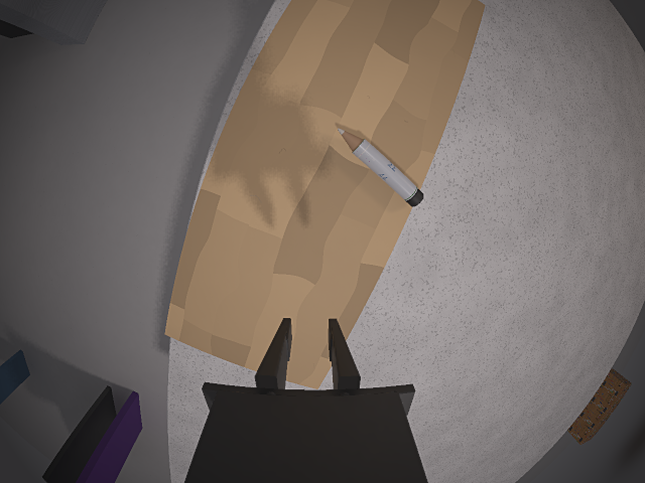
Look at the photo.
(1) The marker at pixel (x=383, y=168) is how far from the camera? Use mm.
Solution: 235 millimeters
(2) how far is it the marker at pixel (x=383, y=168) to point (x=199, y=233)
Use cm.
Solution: 18.9 centimeters
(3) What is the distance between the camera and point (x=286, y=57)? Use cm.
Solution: 22.0 centimeters
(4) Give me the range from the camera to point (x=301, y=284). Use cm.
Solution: 27.4 centimeters
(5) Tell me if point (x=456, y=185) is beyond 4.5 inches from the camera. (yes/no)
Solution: Yes
